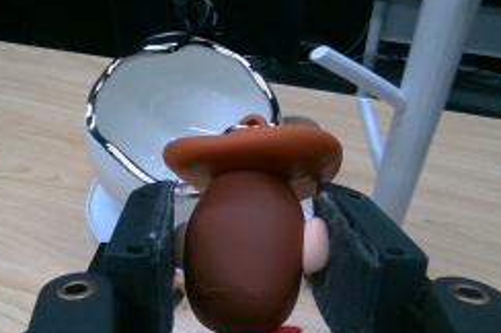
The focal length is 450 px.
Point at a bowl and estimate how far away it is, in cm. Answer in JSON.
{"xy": [175, 91], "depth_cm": 34.0}
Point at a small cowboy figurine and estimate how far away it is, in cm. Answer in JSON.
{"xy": [257, 167], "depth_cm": 8.3}
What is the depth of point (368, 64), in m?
1.550
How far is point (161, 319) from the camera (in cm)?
7.6
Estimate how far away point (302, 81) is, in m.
1.881
